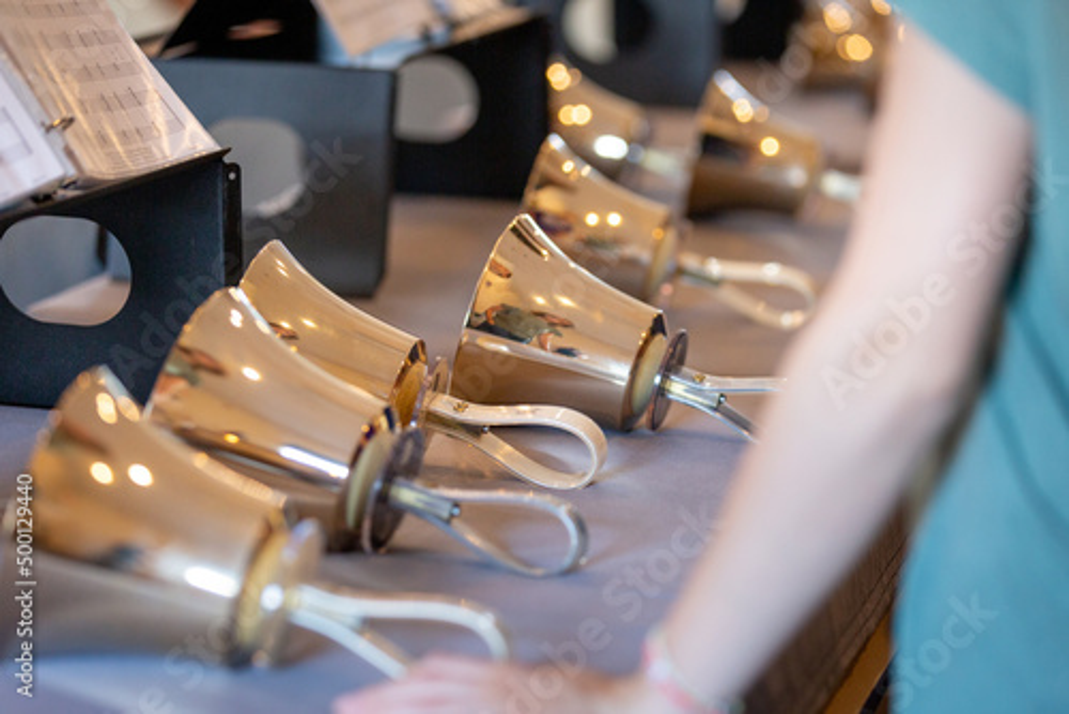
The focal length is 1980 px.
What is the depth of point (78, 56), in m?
1.202
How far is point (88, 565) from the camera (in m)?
0.920
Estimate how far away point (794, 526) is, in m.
0.858
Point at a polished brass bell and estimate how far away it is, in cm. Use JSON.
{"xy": [319, 439], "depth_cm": 105.2}
